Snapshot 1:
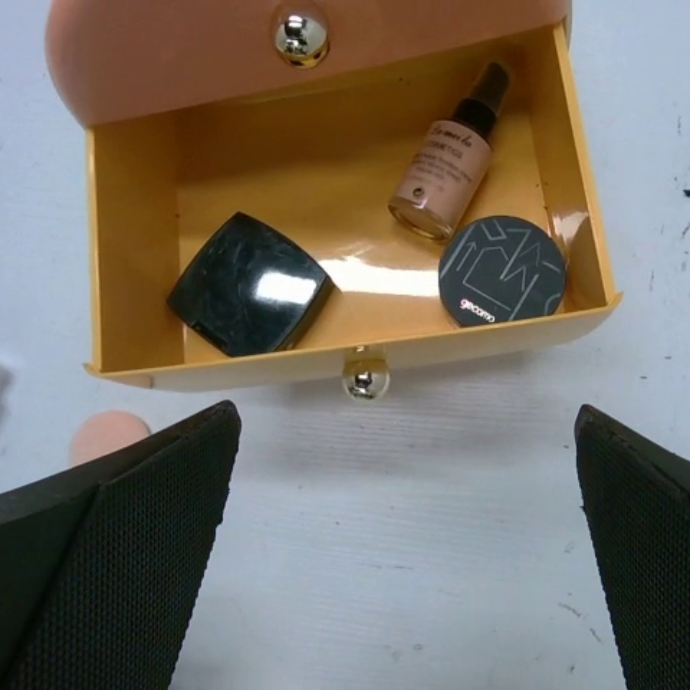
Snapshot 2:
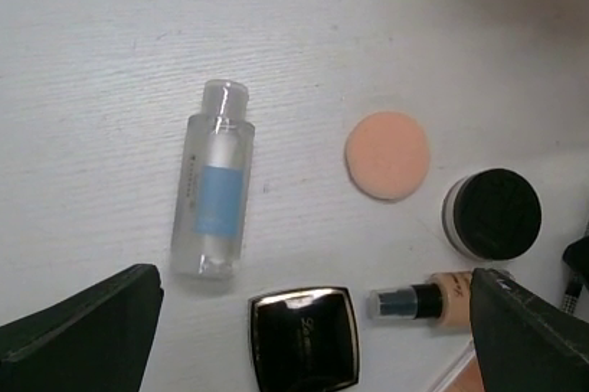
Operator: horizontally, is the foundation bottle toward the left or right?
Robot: Right
